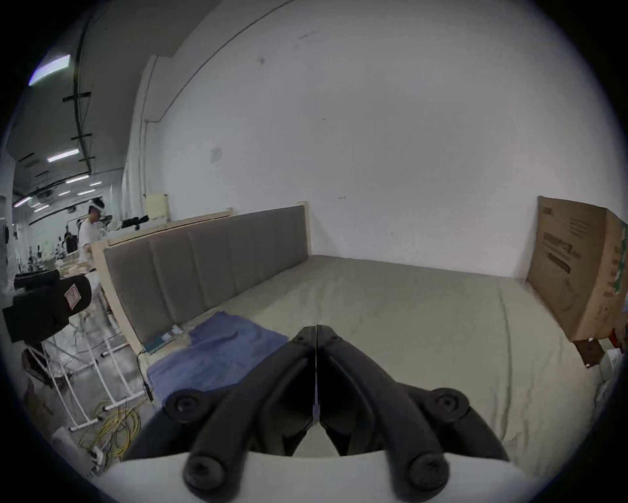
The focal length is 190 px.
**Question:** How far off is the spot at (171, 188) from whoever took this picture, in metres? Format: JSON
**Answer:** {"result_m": 2.562}

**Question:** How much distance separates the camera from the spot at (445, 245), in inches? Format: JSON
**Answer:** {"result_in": 34.3}

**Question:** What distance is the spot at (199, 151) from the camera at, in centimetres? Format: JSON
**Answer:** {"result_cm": 182.0}

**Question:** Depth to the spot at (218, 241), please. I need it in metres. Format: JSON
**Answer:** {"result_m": 0.702}

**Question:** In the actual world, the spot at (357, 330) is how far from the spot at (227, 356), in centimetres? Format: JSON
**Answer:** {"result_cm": 40.0}

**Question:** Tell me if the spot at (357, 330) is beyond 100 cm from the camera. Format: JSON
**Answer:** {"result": false}

